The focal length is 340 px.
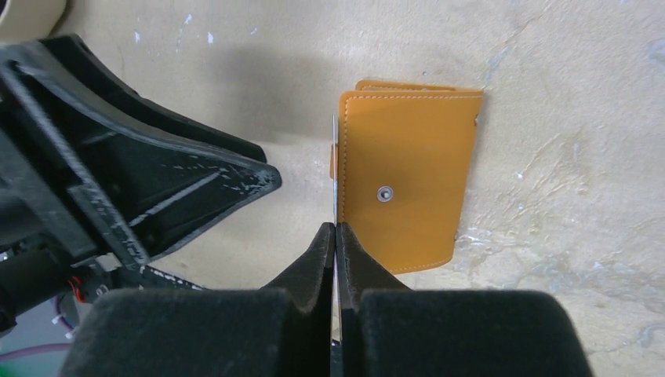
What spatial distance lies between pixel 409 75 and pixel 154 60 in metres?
0.200

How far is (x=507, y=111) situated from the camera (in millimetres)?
186

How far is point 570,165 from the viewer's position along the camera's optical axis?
0.603ft

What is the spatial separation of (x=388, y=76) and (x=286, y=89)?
71mm

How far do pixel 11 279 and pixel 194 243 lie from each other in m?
0.213

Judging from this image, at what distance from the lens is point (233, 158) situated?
17.4cm

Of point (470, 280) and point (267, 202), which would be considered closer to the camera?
point (470, 280)

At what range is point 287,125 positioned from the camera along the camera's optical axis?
0.240 m

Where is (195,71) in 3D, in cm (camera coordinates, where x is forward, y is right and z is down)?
(25.3, -10.7, -9.2)

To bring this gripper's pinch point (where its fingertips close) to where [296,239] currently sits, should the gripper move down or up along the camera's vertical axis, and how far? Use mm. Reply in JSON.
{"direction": "down", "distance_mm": 21}

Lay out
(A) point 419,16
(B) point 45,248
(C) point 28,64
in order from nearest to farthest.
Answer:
(C) point 28,64
(A) point 419,16
(B) point 45,248

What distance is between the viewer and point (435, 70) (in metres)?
0.192

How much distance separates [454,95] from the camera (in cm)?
17.4

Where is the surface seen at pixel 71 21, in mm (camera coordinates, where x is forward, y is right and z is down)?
(282, -224, -145)

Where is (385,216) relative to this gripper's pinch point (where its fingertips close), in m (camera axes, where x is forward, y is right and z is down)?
(0.035, 0.027, -0.003)

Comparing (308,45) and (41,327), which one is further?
(41,327)

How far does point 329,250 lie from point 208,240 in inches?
9.26

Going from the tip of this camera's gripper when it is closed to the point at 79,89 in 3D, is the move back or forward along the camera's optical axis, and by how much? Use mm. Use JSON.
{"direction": "back", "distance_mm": 20}

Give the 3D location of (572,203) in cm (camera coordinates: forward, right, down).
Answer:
(19.0, 13.2, 0.5)

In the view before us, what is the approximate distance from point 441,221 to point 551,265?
74 millimetres

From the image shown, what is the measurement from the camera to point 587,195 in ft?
0.609

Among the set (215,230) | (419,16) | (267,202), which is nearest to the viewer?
(419,16)

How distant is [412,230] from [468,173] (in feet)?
0.163

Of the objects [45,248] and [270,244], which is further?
[45,248]

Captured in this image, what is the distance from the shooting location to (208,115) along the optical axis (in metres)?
0.262

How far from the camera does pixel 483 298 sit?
3.3cm

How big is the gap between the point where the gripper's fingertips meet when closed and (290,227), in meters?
0.127
